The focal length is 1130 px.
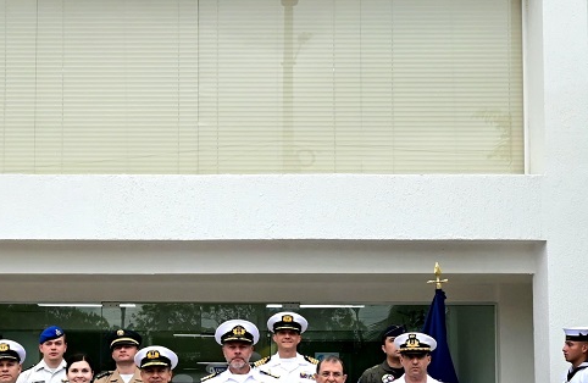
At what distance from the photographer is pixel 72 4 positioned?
11395mm

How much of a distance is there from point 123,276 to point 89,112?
5.41ft

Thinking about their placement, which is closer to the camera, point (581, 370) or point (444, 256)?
point (581, 370)

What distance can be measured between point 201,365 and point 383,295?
2043mm

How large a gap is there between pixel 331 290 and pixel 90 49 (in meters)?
3.48

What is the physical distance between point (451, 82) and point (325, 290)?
2.47 metres

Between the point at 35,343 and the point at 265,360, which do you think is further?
the point at 35,343

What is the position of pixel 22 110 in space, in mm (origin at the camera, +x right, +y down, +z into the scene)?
(-2683, -804, 11127)

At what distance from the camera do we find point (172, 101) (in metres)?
11.2

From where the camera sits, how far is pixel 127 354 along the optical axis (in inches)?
324

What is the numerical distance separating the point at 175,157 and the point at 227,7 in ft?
5.30

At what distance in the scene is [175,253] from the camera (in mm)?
10935

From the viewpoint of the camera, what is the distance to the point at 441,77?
1144 cm

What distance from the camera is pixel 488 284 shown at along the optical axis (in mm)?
12069

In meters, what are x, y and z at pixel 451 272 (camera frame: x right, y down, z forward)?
(1.52, 0.79, 11.00)

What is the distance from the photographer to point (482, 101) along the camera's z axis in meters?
11.4

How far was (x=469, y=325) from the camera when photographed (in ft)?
40.6

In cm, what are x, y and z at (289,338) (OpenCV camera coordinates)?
(-3, 111, 853)

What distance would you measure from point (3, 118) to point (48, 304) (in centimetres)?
205

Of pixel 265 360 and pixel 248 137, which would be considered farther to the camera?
pixel 248 137

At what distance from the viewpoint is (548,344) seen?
10425mm
